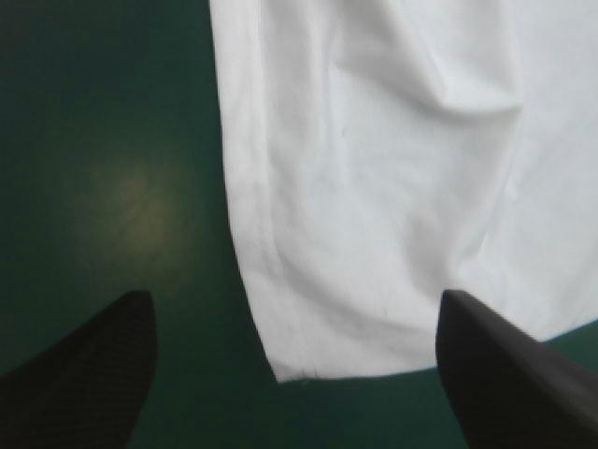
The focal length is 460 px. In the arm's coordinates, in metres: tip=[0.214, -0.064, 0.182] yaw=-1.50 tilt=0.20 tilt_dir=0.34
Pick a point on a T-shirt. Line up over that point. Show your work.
T-shirt: at (374, 187)
Where the gripper would land: (309, 229)
Offset right in the image ≈ 0.031 m
Offset up in the image ≈ 0.019 m
Image right, in the arm's axes = (cos(yaw), sin(yaw)) = (cos(-1.50), sin(-1.50)) = (0.071, -0.997)
Image up, in the arm's axes = (-sin(yaw), cos(yaw)) = (0.997, 0.071)
Move = offset right × image right + offset up × image up = 0.031 × (0.071, -0.997) + 0.019 × (0.997, 0.071) = (0.021, -0.030) m
Target = tip + move = (0.214, -0.064) + (0.021, -0.030) = (0.235, -0.094) m
Length of the move = √(0.021² + (-0.030)²) = 0.037 m
Already lined up (within 0.02 m)? 0.037 ≥ 0.02, so no
